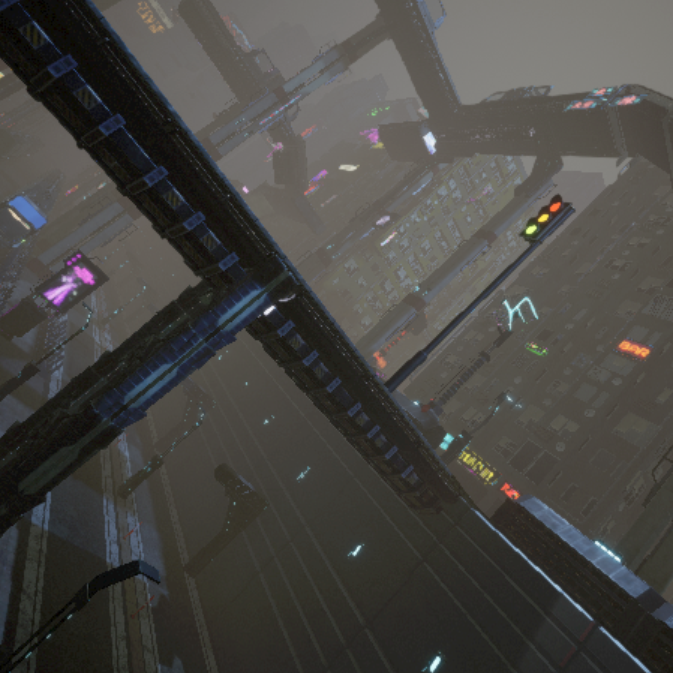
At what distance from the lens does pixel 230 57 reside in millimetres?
55366

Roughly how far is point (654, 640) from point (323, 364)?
42.9 feet

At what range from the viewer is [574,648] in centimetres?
1476

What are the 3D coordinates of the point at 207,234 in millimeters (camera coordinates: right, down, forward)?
(-3259, -2672, 12674)

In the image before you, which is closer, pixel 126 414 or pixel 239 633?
pixel 126 414

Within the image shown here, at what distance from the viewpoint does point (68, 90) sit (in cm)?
1073

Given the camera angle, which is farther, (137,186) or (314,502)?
(314,502)

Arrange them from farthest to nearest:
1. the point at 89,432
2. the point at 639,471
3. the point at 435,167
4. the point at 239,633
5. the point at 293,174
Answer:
the point at 293,174 → the point at 435,167 → the point at 639,471 → the point at 239,633 → the point at 89,432

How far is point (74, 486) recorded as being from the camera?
921 inches

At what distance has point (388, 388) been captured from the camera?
16.6 m

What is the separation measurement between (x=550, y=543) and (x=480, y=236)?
96.7 feet

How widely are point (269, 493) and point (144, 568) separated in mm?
17473

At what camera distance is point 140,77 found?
1111 cm

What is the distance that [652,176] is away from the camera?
140 ft

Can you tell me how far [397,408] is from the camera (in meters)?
17.3

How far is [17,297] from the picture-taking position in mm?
36144

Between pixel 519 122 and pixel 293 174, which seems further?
pixel 293 174

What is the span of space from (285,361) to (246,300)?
107 inches

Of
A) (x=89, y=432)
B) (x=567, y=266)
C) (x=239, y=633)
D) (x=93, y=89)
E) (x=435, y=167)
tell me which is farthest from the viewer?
(x=435, y=167)

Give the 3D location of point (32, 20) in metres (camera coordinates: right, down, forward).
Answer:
(-6.02, -6.35, 9.88)

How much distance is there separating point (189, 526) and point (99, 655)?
12326mm

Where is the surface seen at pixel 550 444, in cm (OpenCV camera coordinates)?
(1397, 695, 3029)

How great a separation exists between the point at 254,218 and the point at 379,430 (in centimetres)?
960
